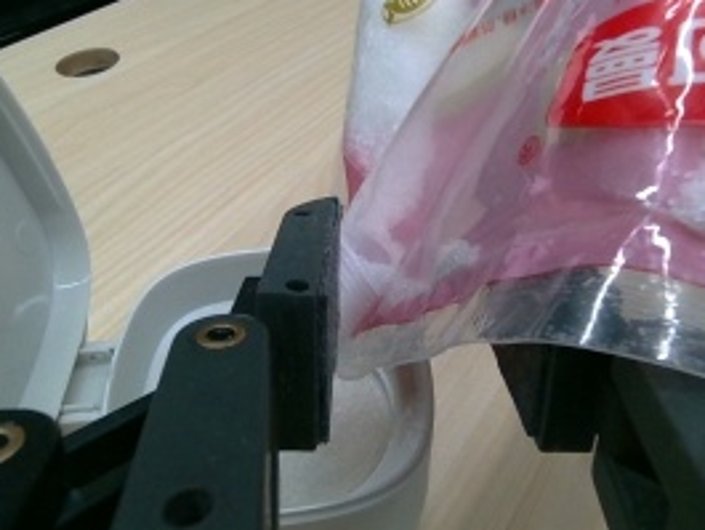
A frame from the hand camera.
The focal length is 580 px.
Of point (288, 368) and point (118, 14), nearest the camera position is point (288, 368).
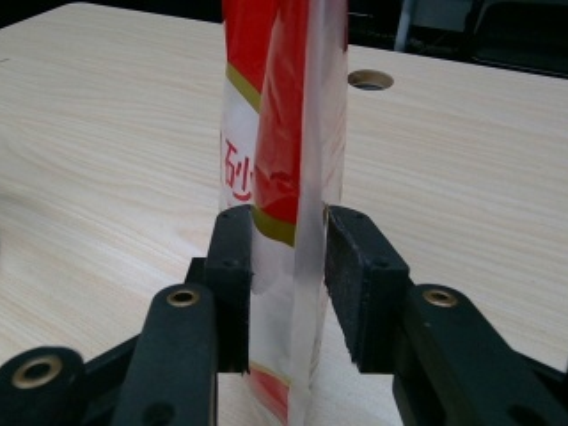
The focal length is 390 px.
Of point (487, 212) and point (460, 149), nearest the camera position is point (487, 212).
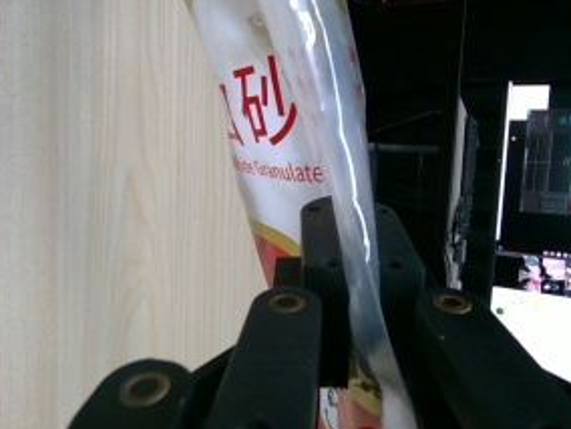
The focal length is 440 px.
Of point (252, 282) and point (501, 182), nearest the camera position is point (252, 282).
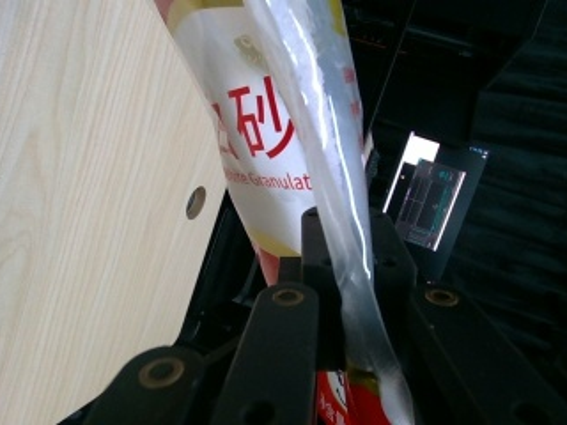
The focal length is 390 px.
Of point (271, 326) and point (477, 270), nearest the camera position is point (271, 326).
